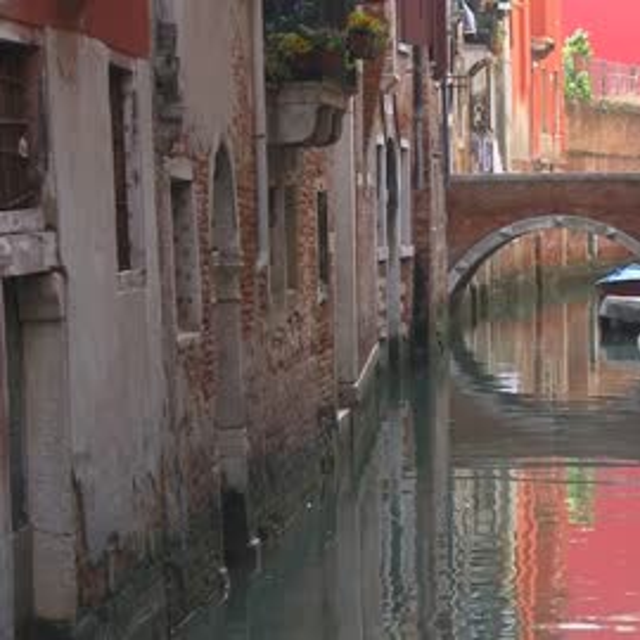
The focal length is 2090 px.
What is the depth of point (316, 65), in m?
14.367
